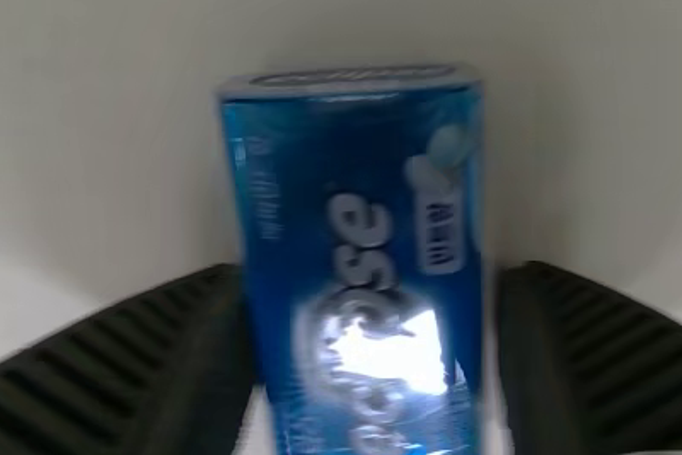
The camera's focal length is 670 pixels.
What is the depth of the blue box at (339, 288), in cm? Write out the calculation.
Real size ≈ 3.5 cm
Opposite edges: (246, 294), (481, 279)
Size in pixels = √((481 - 246)² + (294 - 279)²) = 235 px
Depth = focal length × real size / size in pixels = 670 × 3.5 / 235 = 10.0 cm
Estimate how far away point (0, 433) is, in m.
0.074
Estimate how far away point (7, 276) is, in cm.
12.7
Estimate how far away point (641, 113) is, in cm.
12.2
